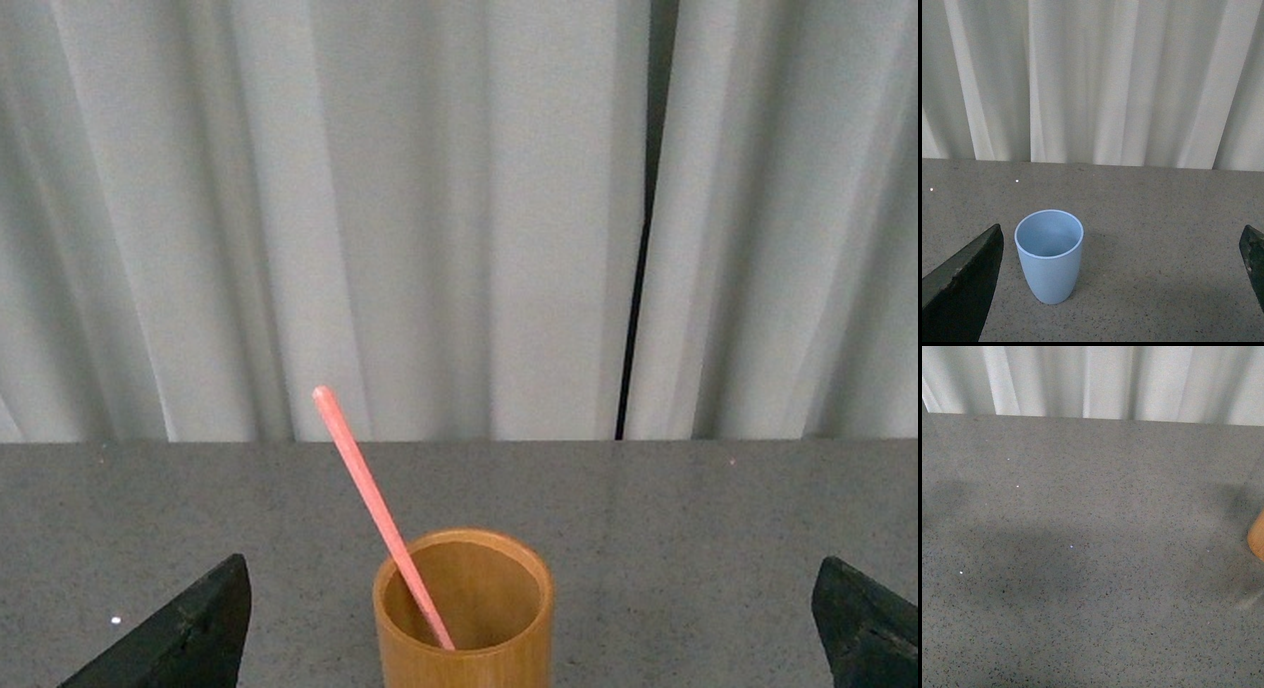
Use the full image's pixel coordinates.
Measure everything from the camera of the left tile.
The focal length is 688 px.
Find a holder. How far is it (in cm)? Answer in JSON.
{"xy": [464, 677], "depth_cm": 28.4}
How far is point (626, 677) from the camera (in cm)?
42.5
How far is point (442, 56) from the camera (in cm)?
52.5
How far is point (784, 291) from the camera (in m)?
0.602
